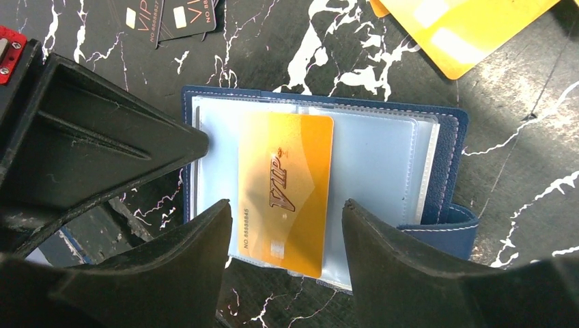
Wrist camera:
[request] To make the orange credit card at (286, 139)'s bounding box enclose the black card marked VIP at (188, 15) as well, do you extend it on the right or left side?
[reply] Left.
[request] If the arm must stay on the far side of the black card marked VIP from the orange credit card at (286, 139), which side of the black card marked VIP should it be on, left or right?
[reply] Left.
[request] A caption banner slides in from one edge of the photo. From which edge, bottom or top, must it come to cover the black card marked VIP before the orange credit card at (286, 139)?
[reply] Top.
